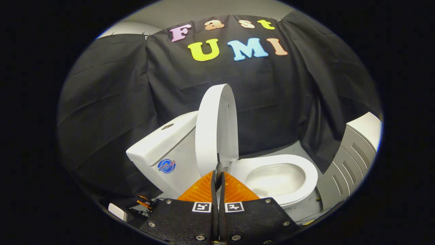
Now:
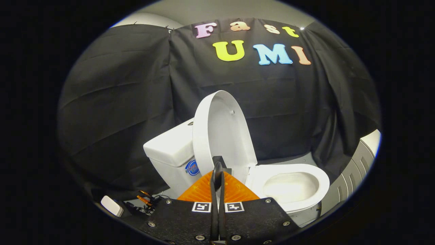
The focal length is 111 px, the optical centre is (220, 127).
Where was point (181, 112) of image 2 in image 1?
[165, 117]
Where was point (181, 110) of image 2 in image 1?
[164, 115]
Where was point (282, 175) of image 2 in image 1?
[265, 167]
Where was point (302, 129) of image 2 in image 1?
[286, 119]
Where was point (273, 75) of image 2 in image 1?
[249, 69]
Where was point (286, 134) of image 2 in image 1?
[270, 126]
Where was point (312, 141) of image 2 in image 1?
[299, 129]
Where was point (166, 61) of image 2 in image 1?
[144, 68]
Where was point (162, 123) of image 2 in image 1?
[148, 128]
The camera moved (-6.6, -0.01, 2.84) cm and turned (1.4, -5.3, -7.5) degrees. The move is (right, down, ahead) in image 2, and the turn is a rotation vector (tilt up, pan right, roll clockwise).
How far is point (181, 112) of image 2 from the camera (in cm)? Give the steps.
Match in image 1: (165, 117)
Lens distortion: too large to triangulate
Depth by eye ≈ 105.6 cm
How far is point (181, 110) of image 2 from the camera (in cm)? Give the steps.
Match in image 1: (164, 115)
Lens distortion: too large to triangulate
Depth by eye ≈ 105.1 cm
